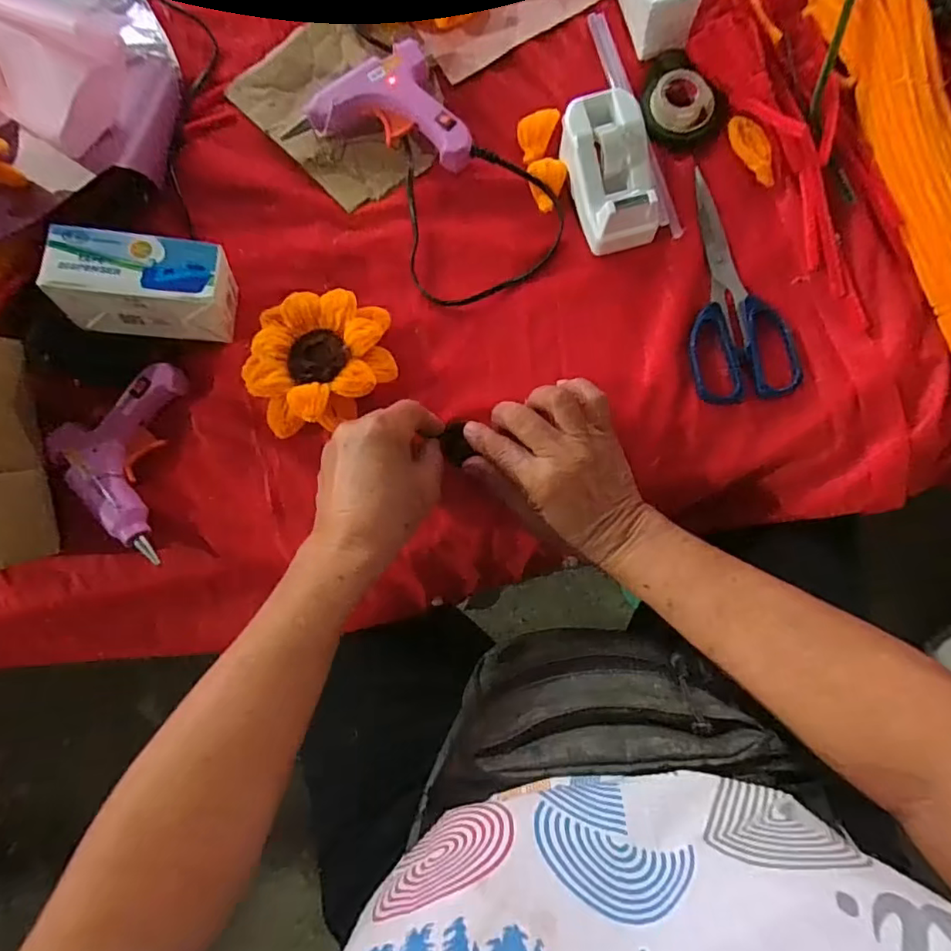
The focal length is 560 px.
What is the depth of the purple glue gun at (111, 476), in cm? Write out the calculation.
Opposite edges: (167, 362), (138, 552)
True span ≈ 13.8 cm
Span in the image = sqrt((167 - 138)^2 + (552 - 362)^2) = 192 px
Distance from the camera = focal length * true span / span in the image = 560 * 13.8 / 192 = 40.2 cm
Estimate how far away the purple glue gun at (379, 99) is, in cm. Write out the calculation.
Opposite edges: (393, 45), (461, 168)
True span ≈ 10.7 cm
Span in the image = sqrt((461 - 393)^2 + (168 - 45)^2) = 141 px
Distance from the camera = focal length * true span / span in the image = 560 * 10.7 / 141 = 42.5 cm
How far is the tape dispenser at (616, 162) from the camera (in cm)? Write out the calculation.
Opposite edges: (590, 94), (630, 248)
True span ≈ 11.5 cm
Span in the image = sqrt((630 - 590)^2 + (248 - 94)^2) = 159 px
Distance from the camera = focal length * true span / span in the image = 560 * 11.5 / 159 = 40.5 cm
